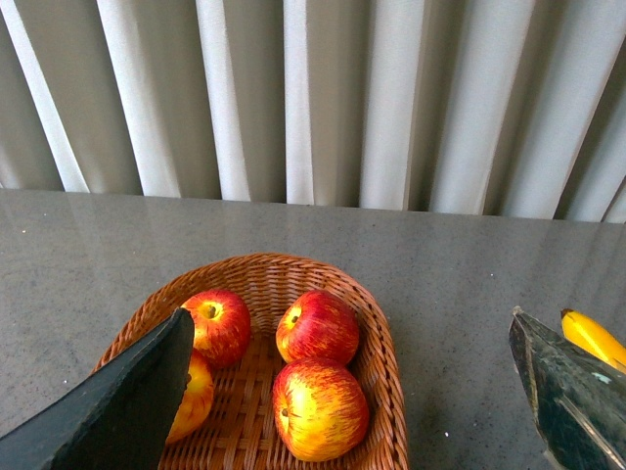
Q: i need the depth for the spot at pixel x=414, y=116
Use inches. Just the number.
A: 23.5
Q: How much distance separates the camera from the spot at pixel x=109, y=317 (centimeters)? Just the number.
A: 45.4
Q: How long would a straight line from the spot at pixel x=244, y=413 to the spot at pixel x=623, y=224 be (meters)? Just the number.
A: 0.698
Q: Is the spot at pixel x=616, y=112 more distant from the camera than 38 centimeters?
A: Yes.
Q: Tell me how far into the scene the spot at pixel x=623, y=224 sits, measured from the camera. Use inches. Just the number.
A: 26.0
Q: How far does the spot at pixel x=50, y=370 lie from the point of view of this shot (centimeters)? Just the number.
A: 38.9
